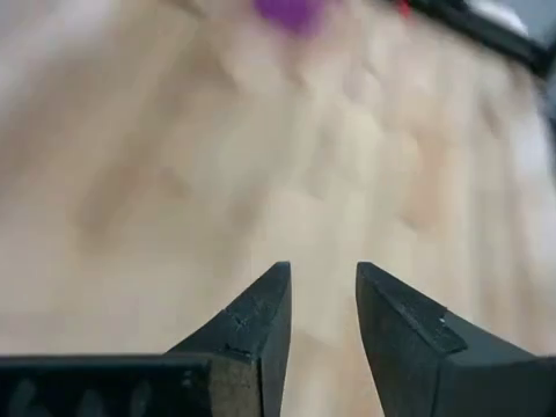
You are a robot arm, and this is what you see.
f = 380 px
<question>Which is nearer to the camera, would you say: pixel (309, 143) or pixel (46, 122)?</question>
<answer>pixel (46, 122)</answer>
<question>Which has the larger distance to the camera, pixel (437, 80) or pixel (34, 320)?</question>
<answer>pixel (437, 80)</answer>
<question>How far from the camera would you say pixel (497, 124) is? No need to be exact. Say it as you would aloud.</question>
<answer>fifty-two centimetres</answer>
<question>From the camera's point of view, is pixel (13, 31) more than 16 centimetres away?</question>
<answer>yes</answer>
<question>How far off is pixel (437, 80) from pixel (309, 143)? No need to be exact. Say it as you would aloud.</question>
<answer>twenty-six centimetres</answer>
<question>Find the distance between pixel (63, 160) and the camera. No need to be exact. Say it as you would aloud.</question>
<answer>thirty-one centimetres</answer>
